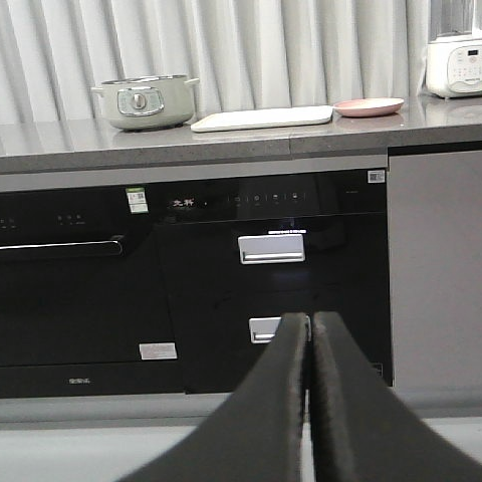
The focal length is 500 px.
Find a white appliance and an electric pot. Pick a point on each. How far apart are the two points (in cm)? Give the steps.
White appliance: at (464, 40), depth ≈ 146.3 cm
Electric pot: at (143, 102), depth ≈ 135.2 cm
Offset across the image ≈ 92.5 cm
Depth offset = 146.3 − 135.2 = 11.1 cm
Distance = √(offset across the image² + depth offset²) = √(92.5² + 11.1²) = 93.2 cm
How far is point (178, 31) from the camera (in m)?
1.705
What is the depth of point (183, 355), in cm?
140.2
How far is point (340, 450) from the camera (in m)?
0.066
